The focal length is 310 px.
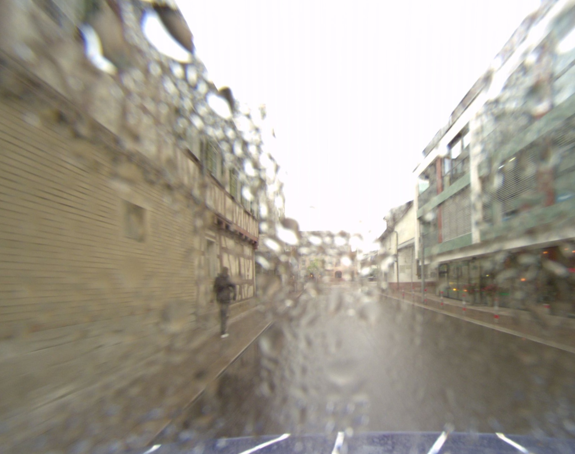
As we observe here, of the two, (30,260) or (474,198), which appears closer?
(30,260)

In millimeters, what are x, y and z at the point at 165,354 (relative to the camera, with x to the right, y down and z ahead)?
(-2430, 2640, 6525)

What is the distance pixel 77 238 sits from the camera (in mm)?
4803

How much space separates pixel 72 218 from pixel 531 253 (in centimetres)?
1506

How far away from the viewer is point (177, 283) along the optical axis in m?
7.43

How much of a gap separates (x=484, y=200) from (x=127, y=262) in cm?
1310

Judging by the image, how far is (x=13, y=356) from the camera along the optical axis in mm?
3652

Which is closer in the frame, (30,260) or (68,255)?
(30,260)

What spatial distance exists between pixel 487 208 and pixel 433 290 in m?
14.2

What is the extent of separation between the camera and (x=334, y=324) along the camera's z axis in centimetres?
986

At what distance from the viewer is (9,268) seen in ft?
12.4

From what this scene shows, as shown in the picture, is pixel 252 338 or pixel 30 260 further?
pixel 252 338

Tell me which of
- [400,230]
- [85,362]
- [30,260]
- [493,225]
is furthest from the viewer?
[400,230]

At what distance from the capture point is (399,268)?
26212mm

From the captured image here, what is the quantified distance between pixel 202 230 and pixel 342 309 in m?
7.60

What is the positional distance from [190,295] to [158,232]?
1999 mm

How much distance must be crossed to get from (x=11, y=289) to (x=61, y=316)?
2.39 ft

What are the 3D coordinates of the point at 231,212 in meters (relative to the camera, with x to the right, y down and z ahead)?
(-1.87, -0.45, 12.02)

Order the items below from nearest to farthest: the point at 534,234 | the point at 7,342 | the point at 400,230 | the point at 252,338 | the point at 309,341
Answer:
the point at 7,342 < the point at 309,341 < the point at 252,338 < the point at 534,234 < the point at 400,230

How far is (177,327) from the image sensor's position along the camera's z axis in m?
7.22

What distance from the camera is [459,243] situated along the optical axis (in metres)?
14.2

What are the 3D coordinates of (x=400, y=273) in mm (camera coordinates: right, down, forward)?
(10339, 4151, 26125)

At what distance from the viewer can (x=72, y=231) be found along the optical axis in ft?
15.5
